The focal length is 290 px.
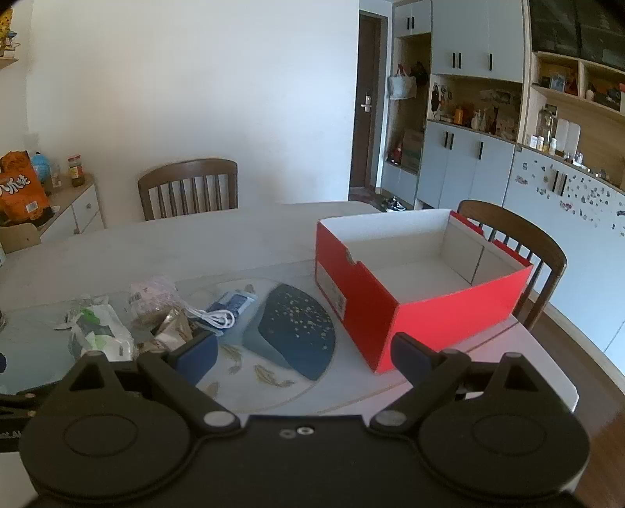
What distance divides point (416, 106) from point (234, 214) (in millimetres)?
2690

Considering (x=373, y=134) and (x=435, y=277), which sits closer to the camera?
(x=435, y=277)

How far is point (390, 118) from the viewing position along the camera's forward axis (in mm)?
2765

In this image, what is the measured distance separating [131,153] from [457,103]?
8.676ft

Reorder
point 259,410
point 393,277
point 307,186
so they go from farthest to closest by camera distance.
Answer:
point 307,186 > point 393,277 > point 259,410

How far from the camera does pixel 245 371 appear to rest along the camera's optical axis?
0.32 meters

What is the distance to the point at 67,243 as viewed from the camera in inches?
22.31

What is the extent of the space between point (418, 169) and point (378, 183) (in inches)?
27.04

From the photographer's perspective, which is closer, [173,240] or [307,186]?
[173,240]

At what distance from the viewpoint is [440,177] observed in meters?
2.28

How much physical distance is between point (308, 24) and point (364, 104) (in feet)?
6.67

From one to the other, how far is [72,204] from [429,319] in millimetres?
1155

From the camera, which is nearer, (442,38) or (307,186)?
(307,186)

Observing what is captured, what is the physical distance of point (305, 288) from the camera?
0.46 m

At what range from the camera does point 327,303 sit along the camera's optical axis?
432mm

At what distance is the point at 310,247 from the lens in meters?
0.57

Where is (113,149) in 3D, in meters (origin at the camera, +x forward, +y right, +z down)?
(1.006, -0.846, -0.524)

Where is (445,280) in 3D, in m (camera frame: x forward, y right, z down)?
(0.483, 0.252, 0.022)

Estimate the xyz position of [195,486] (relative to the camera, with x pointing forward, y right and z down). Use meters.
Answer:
(0.037, -0.019, 0.037)

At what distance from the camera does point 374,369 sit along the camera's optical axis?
31.6 cm

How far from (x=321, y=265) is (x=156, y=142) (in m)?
1.08

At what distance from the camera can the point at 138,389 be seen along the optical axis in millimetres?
76

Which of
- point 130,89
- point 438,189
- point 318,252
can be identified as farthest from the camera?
point 438,189
